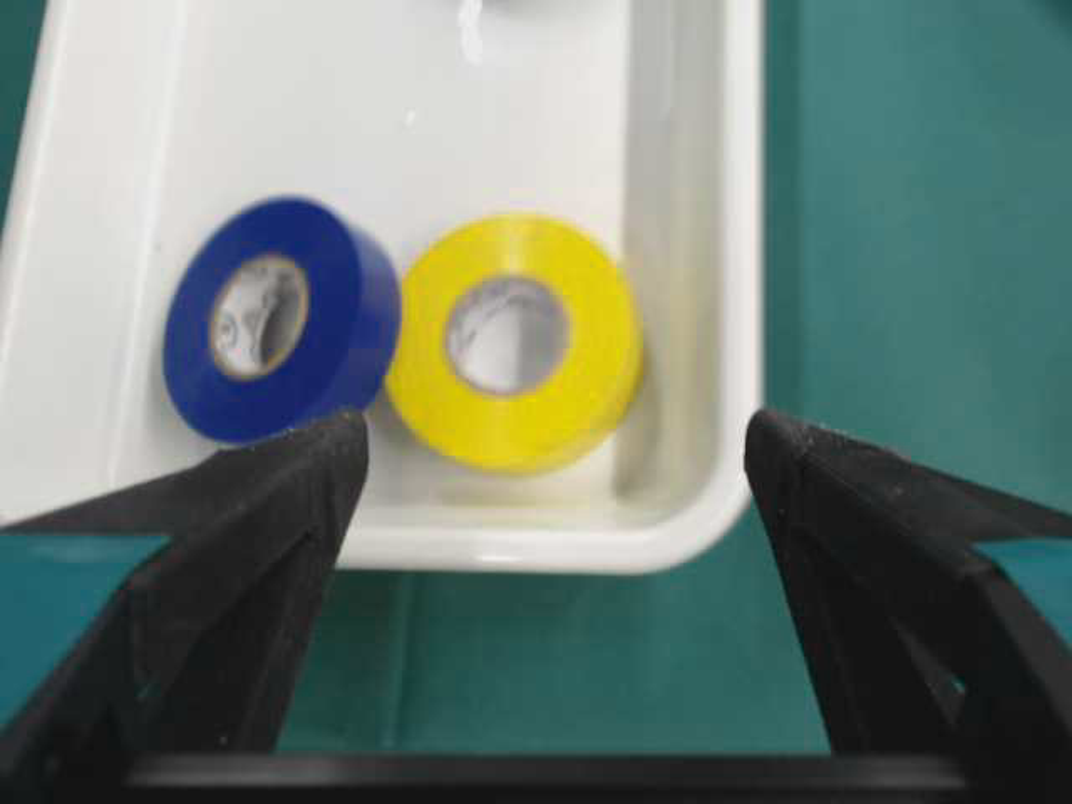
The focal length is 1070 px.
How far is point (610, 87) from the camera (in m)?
0.34
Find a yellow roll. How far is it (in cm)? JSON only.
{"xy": [508, 260], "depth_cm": 30.3}
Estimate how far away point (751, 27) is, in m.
0.29
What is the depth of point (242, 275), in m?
0.31
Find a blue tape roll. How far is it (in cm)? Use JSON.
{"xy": [332, 369], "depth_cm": 28.6}
